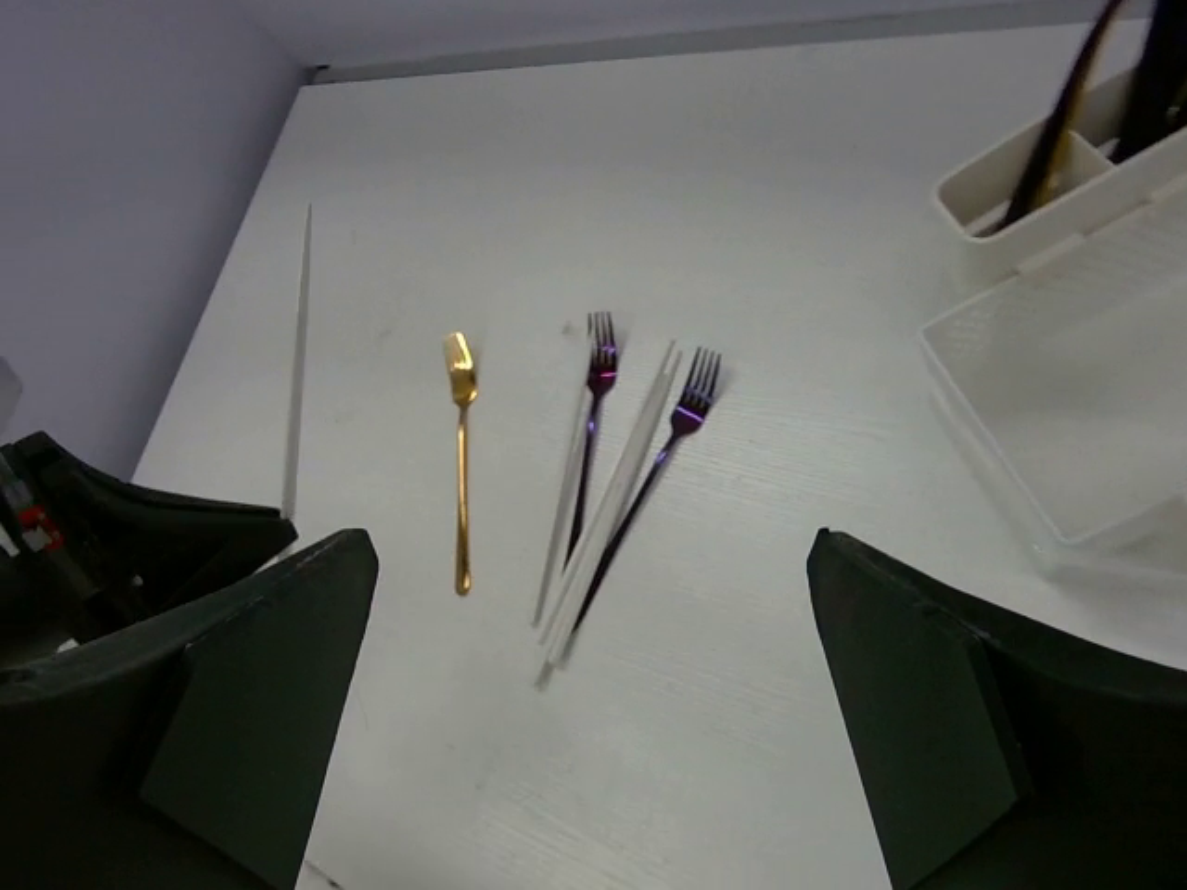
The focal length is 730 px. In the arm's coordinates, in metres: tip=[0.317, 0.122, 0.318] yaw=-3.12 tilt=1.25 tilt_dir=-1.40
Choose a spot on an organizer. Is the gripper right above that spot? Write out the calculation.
Organizer: at (1076, 388)
Spot straight below the gripper: (824, 654)
Error right in the image ≈ 0.152 m
Error up in the image ≈ 0.135 m
Image right, in the arm's axes = (cos(yaw), sin(yaw)) = (cos(-3.12), sin(-3.12)) = (-1.000, -0.022)
Image up, in the arm's axes = (-sin(yaw), cos(yaw)) = (0.022, -1.000)
Move = error right × image right + error up × image up = 0.152 × (-1.000, -0.022) + 0.135 × (0.022, -1.000) = (-0.149, -0.138) m
Goal = tip + move = (0.317, 0.122) + (-0.149, -0.138) = (0.168, -0.016) m
Length of the move = √((-0.149)² + (-0.138)²) = 0.203 m
Lined up (within 0.02 m)? 0.203 ≥ 0.02, so no
